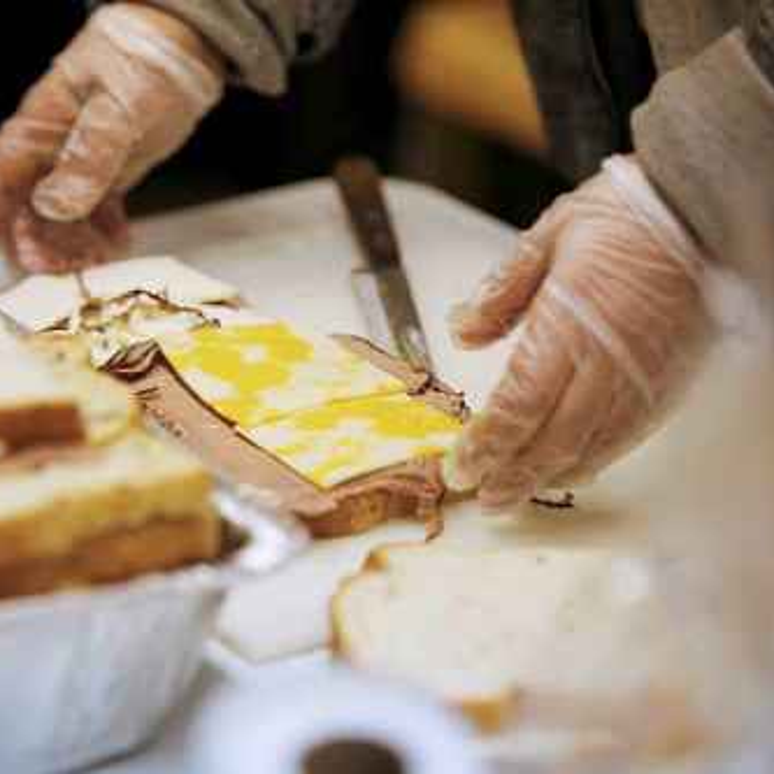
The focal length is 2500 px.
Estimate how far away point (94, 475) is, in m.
0.819
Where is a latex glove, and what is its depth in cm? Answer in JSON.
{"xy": [584, 338], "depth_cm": 97.3}
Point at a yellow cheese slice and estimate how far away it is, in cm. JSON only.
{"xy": [270, 370], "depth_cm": 109.0}
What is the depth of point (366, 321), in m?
1.205
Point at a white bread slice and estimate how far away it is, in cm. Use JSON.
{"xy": [507, 624], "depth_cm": 87.4}
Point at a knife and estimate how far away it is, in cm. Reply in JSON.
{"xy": [380, 266], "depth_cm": 126.2}
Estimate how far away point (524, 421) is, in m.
0.984
